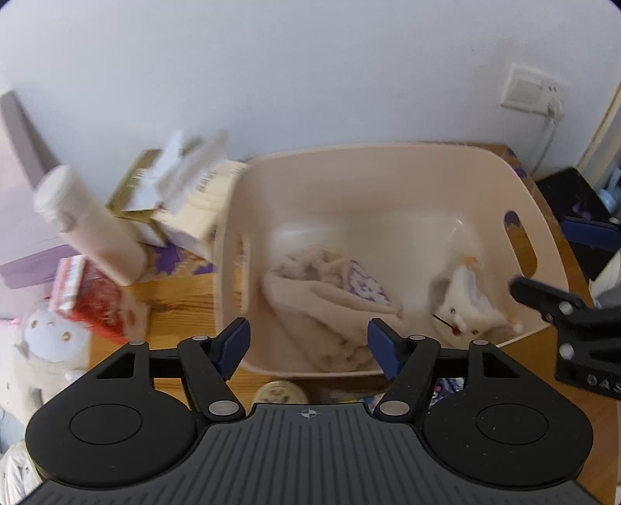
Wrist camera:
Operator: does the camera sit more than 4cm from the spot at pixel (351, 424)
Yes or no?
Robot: Yes
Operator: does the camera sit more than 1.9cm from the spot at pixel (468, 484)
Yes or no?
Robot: Yes
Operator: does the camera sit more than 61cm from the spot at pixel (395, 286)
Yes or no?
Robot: No
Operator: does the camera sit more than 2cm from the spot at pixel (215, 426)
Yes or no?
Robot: Yes
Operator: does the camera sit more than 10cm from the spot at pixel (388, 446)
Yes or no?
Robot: No
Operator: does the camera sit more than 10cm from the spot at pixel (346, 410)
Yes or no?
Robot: No
